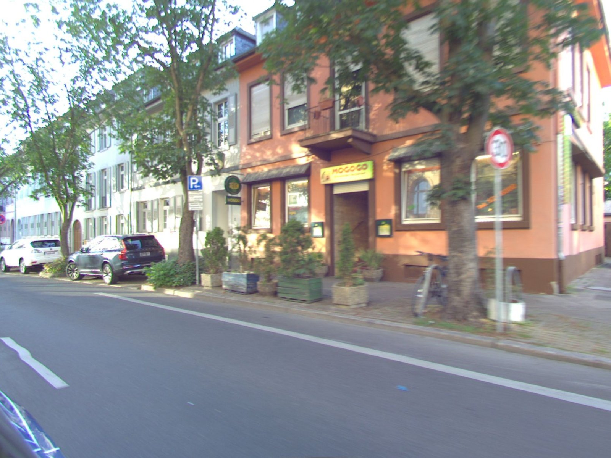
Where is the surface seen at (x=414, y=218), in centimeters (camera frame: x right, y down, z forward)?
(309, -29, 1059)

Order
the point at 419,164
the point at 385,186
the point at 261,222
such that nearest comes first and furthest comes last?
1. the point at 419,164
2. the point at 385,186
3. the point at 261,222

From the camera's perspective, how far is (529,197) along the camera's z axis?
8520 mm

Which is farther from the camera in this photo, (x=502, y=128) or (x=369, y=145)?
(x=369, y=145)

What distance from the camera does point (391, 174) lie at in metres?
11.0

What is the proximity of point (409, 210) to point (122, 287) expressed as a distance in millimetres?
9824

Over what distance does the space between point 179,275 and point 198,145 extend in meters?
4.11

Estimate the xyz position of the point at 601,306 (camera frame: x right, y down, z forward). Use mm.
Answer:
(5491, 1399, 6824)

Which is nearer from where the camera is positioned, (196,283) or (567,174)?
(567,174)

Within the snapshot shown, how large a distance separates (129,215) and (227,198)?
1083 cm

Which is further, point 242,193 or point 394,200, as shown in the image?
point 242,193

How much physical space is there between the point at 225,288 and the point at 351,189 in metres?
4.90

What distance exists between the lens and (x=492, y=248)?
6077 mm

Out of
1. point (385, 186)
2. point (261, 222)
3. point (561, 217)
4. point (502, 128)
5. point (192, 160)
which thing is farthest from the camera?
point (261, 222)

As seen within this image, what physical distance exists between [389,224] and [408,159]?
1879 millimetres

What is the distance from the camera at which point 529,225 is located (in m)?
8.49

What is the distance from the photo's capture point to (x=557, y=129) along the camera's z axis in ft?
27.1

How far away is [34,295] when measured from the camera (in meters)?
11.0

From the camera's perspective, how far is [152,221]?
21.3m

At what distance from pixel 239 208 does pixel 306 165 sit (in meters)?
4.15

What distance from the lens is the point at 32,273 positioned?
19075 millimetres

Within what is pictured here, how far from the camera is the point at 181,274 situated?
460 inches

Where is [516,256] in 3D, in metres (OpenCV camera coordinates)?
(4.92, 0.62, 8.65)
